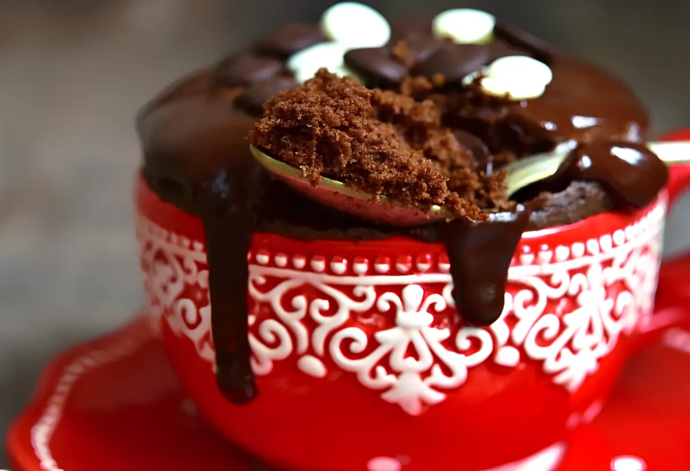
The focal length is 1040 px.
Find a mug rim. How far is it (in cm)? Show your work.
Location: (528, 235)
Edge pixels: (139, 210), (665, 198)
Size in the image = √((665 − 139)² + (210 − 198)²) = 526 px
True size ≈ 9.3 cm
Distance from the camera = focal length × true size ÷ size in the image = 1040 × 9.3 ÷ 526 = 18.4 cm
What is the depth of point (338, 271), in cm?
17.5
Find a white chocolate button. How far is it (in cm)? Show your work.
Location: (513, 78)
Edge pixels: (462, 79), (552, 77)
Size in the image = √((552 − 462)² + (79 − 77)²) = 90 px
True size ≈ 1.7 cm
Distance from the camera = focal length × true size ÷ size in the image = 1040 × 1.7 ÷ 90 = 19.6 cm
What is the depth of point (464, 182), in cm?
17.9
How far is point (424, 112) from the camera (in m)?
0.19
